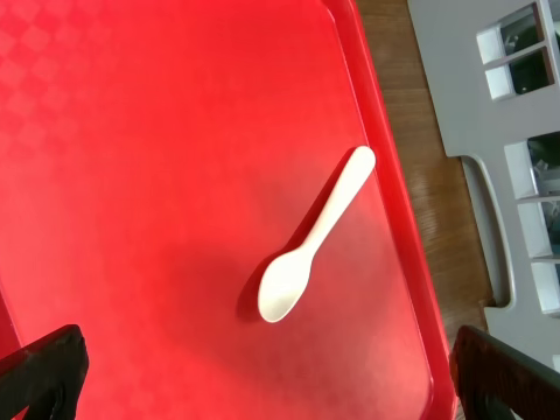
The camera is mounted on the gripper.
- What is the depth gap between the gripper fingertips and the red tray @ [130, 132], along the approach direction only? (Unit: m)
- The axial distance from the jaws to the red tray @ [130, 132] is 0.161 m.
- how far left or right do the fingers have to go to be in line with the red tray @ [130, 132]
(Unit: m)
- Lining my fingers up with the red tray @ [130, 132] takes a sideways move of 0.088 m to the left.
- How much up-down offset separates the red tray @ [130, 132] from the TCP's approach line in the tool frame? (Unit: m)
- The up/down move of the end effector in its own frame that lines it up with the red tray @ [130, 132] is 0.013 m up.
